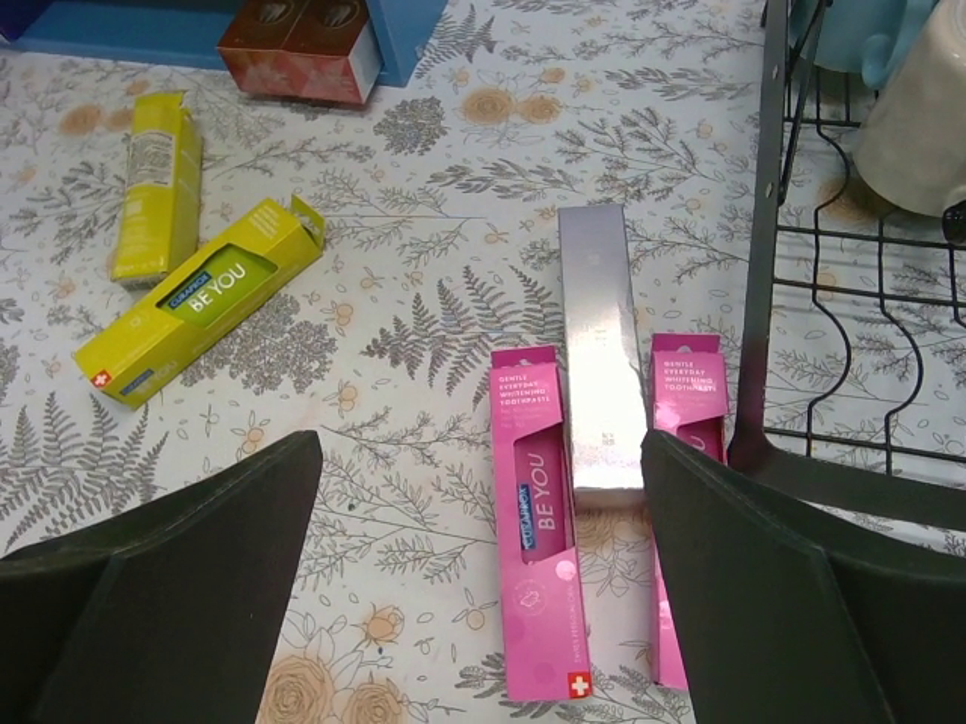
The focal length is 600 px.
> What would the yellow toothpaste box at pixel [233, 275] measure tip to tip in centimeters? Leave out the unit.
17.2
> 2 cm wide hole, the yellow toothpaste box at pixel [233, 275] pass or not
no
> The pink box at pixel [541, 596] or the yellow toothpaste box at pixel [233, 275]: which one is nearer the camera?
pink box
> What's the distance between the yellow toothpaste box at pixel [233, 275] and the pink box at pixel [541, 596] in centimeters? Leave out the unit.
27.4
